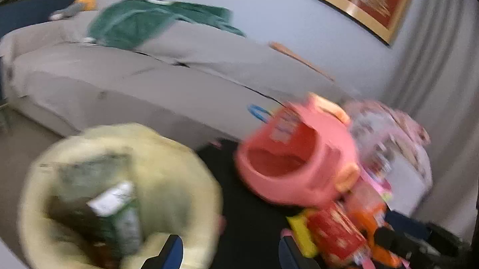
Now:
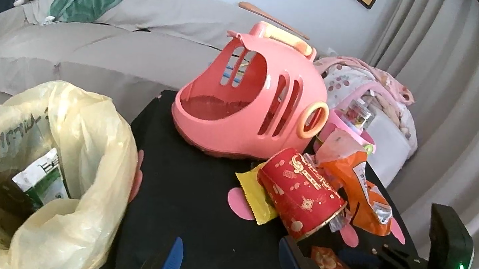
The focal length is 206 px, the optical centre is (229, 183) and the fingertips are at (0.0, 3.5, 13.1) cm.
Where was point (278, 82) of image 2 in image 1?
[325, 150]
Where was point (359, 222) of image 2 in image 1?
[377, 256]
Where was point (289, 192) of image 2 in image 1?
[329, 234]
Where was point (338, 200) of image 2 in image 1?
[362, 240]
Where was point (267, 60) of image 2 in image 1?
[320, 135]
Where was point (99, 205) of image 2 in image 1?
[202, 241]
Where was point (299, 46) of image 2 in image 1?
[338, 114]
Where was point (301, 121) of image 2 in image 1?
[339, 179]
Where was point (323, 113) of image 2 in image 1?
[355, 172]
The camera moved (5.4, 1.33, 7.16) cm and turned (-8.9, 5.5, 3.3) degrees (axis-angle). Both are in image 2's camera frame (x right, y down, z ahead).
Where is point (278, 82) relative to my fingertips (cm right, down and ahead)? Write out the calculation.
In image 1: (325, 150)
Lens distortion: too large to triangulate
Depth ~ 19.4 cm
Right of the camera ~ 5.2 cm
Down from the camera ~ -10.8 cm
Offset = (right, down, depth) - fingertips = (5.2, -10.8, 19.4) - (0.0, 3.5, 13.1) = (5.2, -14.3, 6.3) cm
Between the fingers? no
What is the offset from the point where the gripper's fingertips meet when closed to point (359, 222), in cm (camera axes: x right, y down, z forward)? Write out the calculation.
In image 1: (377, 256)
Lens distortion: too large to triangulate
Depth ~ 25.1 cm
Right of the camera ~ 18.8 cm
Down from the camera ~ 5.5 cm
Offset = (right, down, depth) - fingertips = (18.8, 5.5, 25.1) - (0.0, 3.5, 13.1) = (18.8, 2.0, 12.0) cm
Between the fingers? no
